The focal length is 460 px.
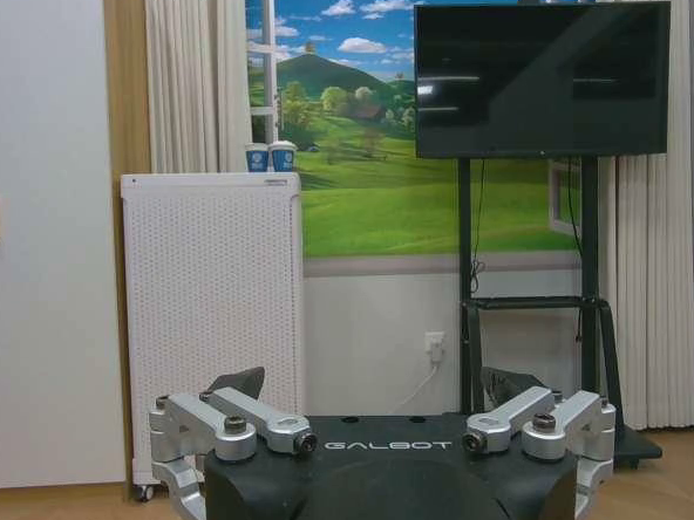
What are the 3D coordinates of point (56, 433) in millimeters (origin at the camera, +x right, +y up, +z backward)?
(-925, -555, -1451)

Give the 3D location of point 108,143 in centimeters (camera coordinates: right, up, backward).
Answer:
(-73.8, 36.1, -143.1)

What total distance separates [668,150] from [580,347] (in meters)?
0.900

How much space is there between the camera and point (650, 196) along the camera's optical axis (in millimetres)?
1882

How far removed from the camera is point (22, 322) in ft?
4.691

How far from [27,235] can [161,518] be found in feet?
3.166

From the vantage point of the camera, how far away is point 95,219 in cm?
143.4

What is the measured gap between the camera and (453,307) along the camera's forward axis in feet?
6.592

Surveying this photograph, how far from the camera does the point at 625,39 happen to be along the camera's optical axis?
1722 millimetres

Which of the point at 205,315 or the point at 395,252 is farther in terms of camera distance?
the point at 395,252

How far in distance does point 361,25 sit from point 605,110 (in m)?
1.029

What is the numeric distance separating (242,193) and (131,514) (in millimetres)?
1061

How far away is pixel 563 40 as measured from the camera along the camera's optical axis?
172.2 cm

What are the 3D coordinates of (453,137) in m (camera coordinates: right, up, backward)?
(0.399, 0.460, -1.740)

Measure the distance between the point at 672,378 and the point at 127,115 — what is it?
7.761 feet

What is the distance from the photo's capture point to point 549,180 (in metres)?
2.005

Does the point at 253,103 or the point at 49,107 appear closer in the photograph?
the point at 49,107

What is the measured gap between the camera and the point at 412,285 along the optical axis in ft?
6.550

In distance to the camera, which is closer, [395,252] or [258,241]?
[258,241]

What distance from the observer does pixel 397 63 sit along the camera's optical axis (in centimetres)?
195.6

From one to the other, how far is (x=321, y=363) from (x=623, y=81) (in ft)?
5.353
